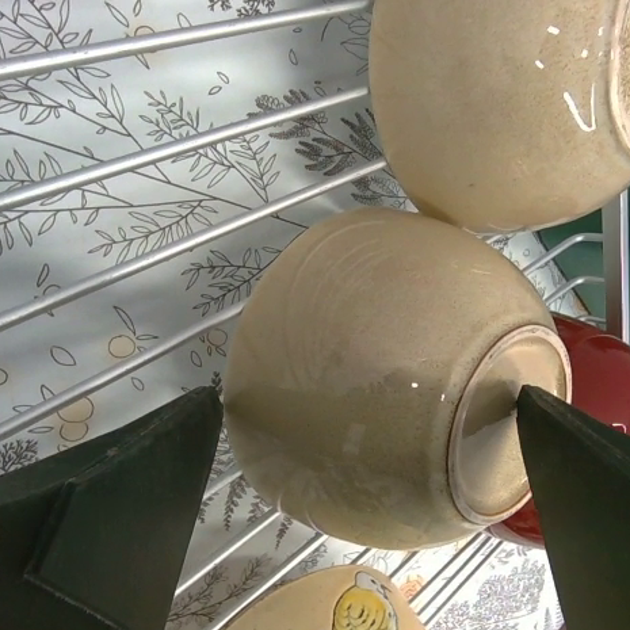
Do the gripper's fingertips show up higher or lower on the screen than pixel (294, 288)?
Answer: Lower.
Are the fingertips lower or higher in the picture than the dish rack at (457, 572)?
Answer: Higher.
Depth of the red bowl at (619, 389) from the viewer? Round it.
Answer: 8 inches.
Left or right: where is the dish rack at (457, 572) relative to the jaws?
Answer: Right.
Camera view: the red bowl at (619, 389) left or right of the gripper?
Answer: Right.
